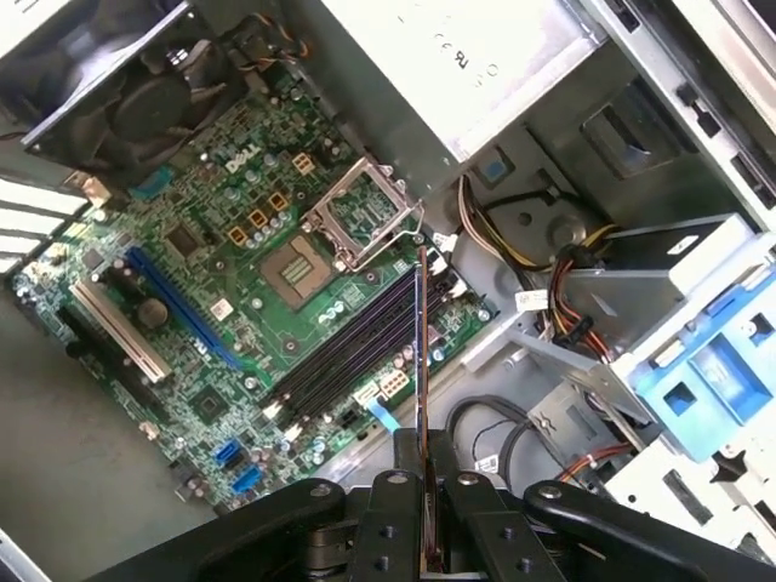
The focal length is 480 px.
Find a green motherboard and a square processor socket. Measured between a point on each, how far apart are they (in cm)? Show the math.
Green motherboard: pixel (214, 223), depth: about 33.4 cm
Square processor socket: pixel (295, 269), depth: about 33.7 cm
Difference across the image: about 6.5 cm
Depth difference = 33.7 - 33.4 = 0.3 cm
Total distance = sqrt(difference across the image^2 + depth difference^2) = sqrt(6.5^2 + 0.3^2) = 6.5 cm
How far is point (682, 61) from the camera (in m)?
0.189
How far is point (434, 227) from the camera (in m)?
0.349
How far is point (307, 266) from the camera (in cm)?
33.7
